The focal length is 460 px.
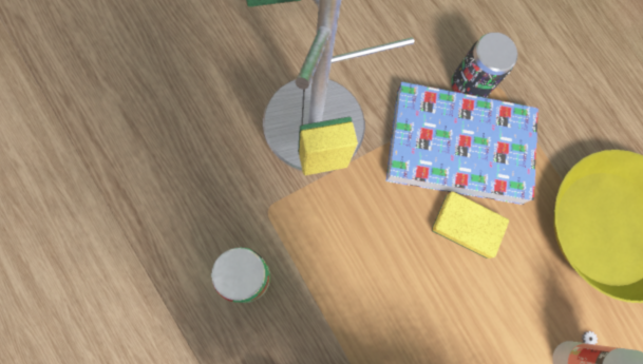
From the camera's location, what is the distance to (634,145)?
2.503 ft

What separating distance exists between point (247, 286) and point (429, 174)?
31.4cm

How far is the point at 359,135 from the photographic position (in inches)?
28.38

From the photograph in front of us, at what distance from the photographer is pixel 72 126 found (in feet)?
2.334

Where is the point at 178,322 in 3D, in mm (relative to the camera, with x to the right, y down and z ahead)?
(-196, 195, 649)

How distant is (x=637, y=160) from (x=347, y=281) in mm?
507

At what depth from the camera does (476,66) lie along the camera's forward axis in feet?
2.213

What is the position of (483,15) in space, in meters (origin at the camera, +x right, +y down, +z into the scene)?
(0.286, -0.294, 0.808)

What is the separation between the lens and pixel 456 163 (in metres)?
0.700

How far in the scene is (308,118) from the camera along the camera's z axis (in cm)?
70.4

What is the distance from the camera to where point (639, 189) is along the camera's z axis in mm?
738

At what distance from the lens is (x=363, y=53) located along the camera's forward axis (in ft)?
1.775
